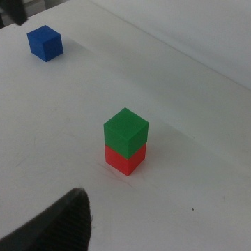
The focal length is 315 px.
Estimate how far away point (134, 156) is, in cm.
51.6
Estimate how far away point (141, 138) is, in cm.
50.1
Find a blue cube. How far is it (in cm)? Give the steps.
Position in the image: (44, 42)
Edge pixels: (30, 50), (60, 36)
Size in pixels = √((60 − 30)² + (50 − 36)²) = 33 px
Actual size ≈ 7.5 cm
Distance = focal length × actual size ÷ size in pixels = 315 × 7.5 ÷ 33 = 71.6 cm
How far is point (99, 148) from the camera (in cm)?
56.8
